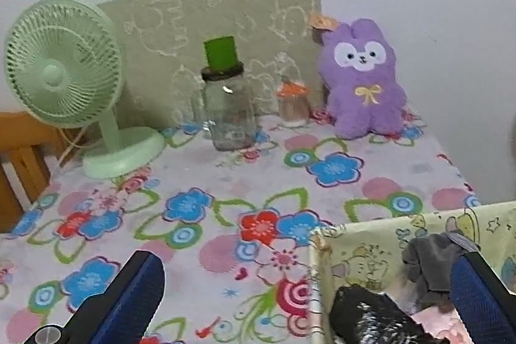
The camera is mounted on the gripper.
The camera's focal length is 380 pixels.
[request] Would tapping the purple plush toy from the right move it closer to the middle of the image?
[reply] Yes.
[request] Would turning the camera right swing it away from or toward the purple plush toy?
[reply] Toward.
